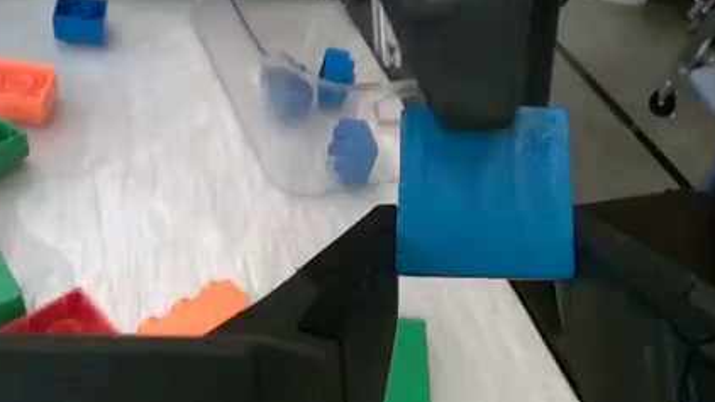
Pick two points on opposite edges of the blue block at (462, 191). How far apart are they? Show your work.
Real span: about 2.9 cm
Edges: (399, 190), (572, 194)
Apparent span = sqrt((572 - 399)^2 + (194 - 190)^2) = 173 px
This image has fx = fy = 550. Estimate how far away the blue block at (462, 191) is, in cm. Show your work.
Distance = focal length * real span / apparent span = 550 * 2.9 / 173 = 9.2 cm
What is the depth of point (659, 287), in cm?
7.1
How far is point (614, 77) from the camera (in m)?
2.23
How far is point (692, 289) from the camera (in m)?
0.07
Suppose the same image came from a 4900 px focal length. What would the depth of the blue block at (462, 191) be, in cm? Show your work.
Distance = focal length * real span / apparent span = 4900 * 2.9 / 173 = 82.1 cm
